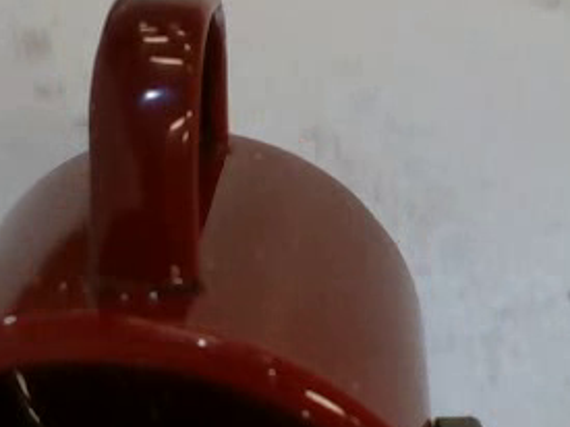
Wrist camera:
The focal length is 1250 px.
Is the spot at (133, 222) more than 0.1 metres from where the picture was taken?
yes
Order the spot at (401, 75) and the spot at (15, 349) by distance to the camera: which is closest?
The spot at (15, 349).
Not the pixel distance, the real one: how far is the spot at (401, 75) from the spot at (299, 54)?
My estimate is 0.025 metres.
Depth of the spot at (299, 54) from the viewer?
The spot at (299, 54) sits about 0.314 metres away.
The spot at (448, 98) is how far from the spot at (133, 222)?
It comes to 0.184 metres.
Guess how far the spot at (189, 334) is from the lens.
0.131 metres or so.
